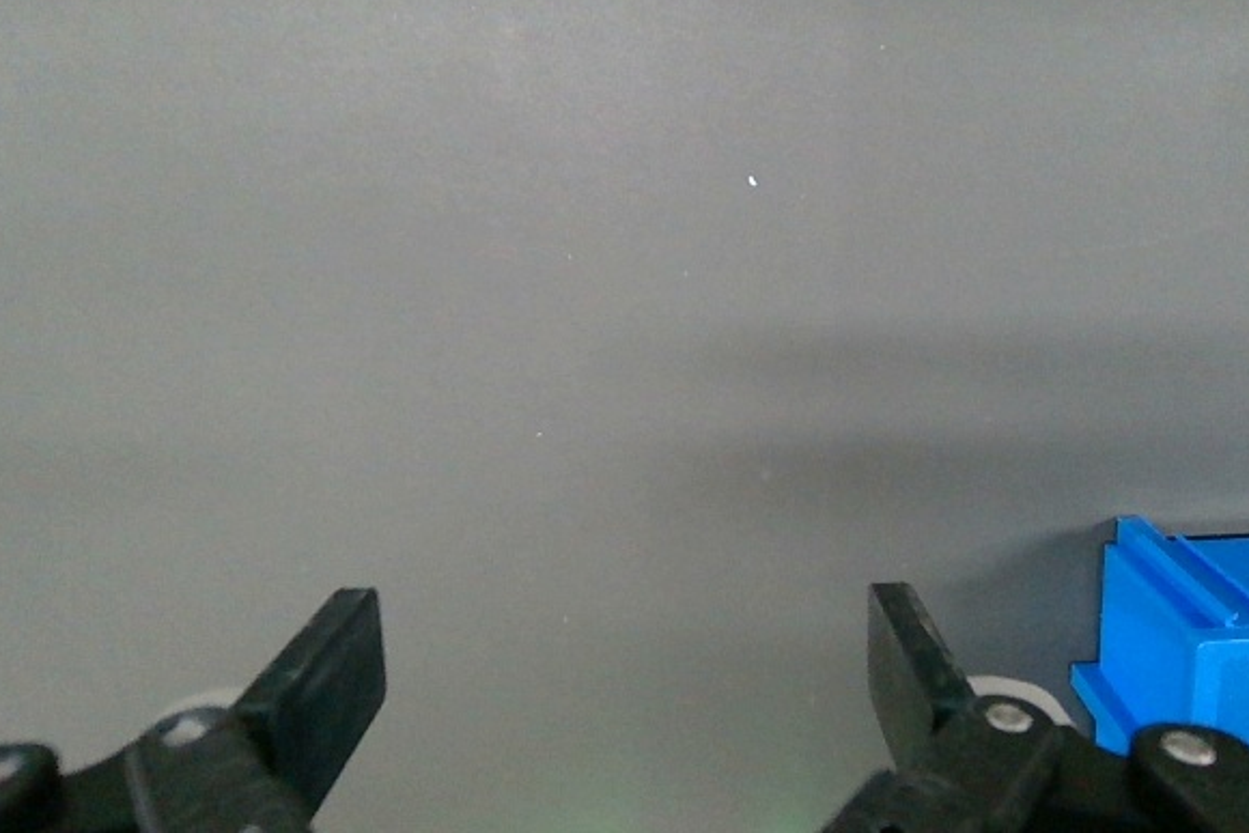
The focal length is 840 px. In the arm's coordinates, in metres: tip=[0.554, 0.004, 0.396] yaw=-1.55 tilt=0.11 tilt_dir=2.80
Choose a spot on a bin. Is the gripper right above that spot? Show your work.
Bin: pixel (1222, 642)
Going straight down, the gripper lands at: (688, 304)
Gap right in the image: about 0.280 m
Gap up in the image: about -0.156 m
Image right, in the arm's axes = (cos(yaw), sin(yaw)) = (cos(-1.55), sin(-1.55)) = (0.021, -1.000)
Image up, in the arm's axes = (-sin(yaw), cos(yaw)) = (1.000, 0.021)
Move = gap right * image right + gap up * image up = 0.280 * (0.021, -1.000) + (-0.156) * (1.000, 0.021) = (-0.150, -0.283) m
New position = tip + move = (0.554, 0.004) + (-0.150, -0.283) = (0.404, -0.279) m
Length of the move = sqrt((-0.150)^2 + (-0.283)^2) = 0.320 m
Lined up (within 0.02 m)? 0.320 >= 0.02, so no
